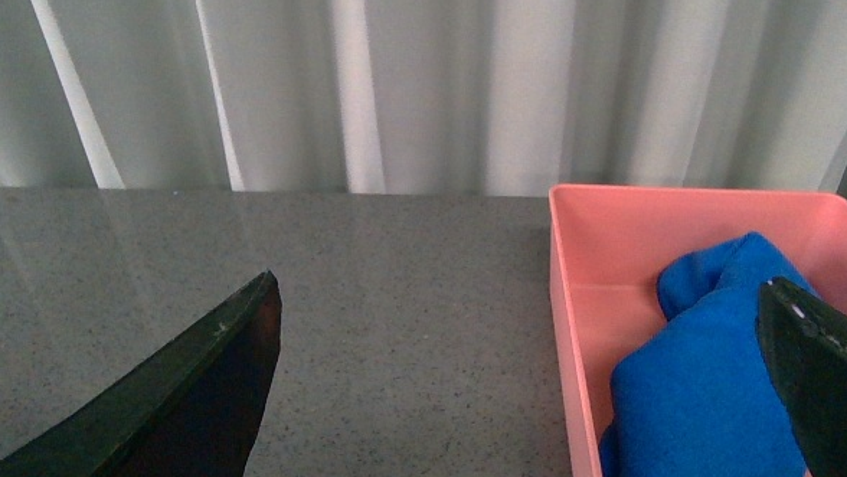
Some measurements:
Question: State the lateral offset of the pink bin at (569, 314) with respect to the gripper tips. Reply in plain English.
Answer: For the pink bin at (569, 314): 2.3 inches to the right.

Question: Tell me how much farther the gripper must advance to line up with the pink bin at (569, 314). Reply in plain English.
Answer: 7.4 inches in the pointing direction.

